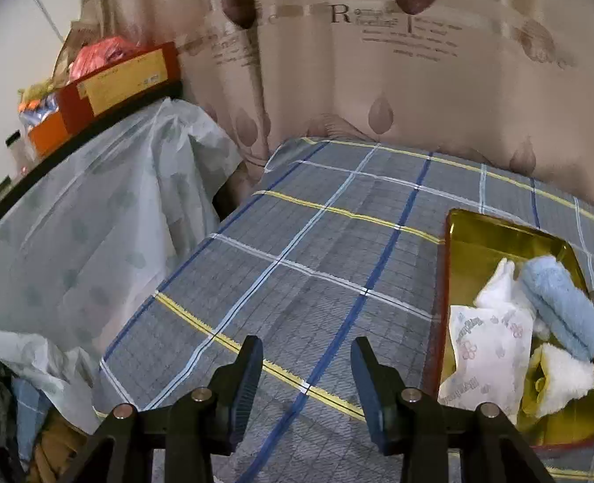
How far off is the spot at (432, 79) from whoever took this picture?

Roughly 369 mm from the viewpoint.

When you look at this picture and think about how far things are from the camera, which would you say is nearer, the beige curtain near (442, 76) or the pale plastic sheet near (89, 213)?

The beige curtain is closer.

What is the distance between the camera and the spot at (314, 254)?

Roughly 306 mm.

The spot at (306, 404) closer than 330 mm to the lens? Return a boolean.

True

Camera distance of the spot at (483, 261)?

Estimated at 260 mm.

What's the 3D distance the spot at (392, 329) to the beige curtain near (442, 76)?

Looks like 422 mm.

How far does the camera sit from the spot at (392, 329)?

223 mm.

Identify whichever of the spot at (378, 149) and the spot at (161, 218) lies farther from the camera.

Looks like the spot at (161, 218).

